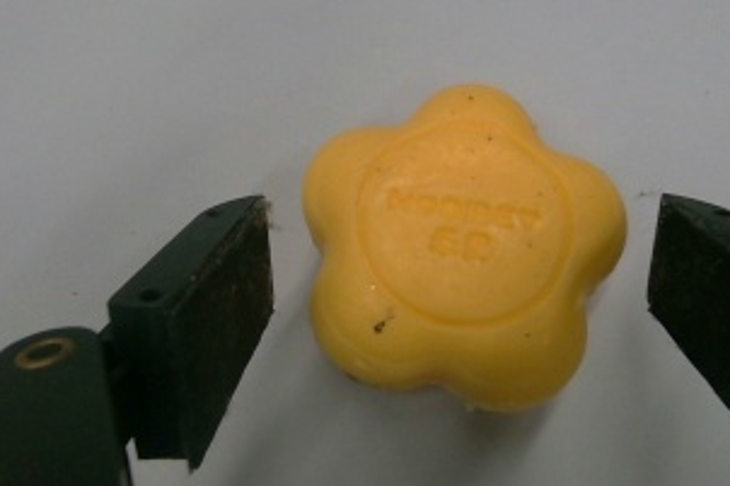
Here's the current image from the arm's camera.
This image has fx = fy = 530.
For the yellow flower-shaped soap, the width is 0.058m.
